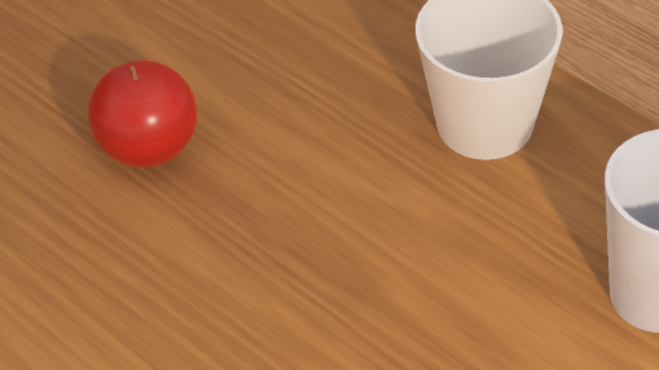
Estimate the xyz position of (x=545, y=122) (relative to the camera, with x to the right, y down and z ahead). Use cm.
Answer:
(14.4, -4.2, 101.6)

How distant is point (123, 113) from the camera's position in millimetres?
962

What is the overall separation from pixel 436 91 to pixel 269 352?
0.196 metres

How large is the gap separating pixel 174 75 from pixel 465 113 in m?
0.189

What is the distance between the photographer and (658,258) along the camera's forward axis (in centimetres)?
83.5

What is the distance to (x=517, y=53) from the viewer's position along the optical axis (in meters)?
1.005

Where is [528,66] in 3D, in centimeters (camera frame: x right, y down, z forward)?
(13.1, -7.8, 100.2)

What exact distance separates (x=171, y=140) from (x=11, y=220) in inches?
4.60

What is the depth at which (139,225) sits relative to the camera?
97.7 centimetres

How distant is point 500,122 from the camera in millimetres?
960

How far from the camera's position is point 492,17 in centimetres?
99.6

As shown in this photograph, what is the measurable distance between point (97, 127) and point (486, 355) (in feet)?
0.940

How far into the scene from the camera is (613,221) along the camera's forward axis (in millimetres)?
846

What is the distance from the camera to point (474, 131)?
0.971 metres
